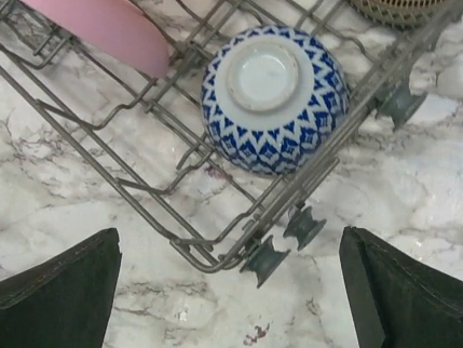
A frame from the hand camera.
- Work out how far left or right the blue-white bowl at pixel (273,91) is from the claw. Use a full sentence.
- The lateral shift required before the jaws line up with the blue-white bowl at pixel (273,91) is 2.3 cm right.
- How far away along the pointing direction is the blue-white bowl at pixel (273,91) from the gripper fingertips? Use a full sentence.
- The along-axis distance from the fingertips to the blue-white bowl at pixel (273,91) works out to 14.8 cm.
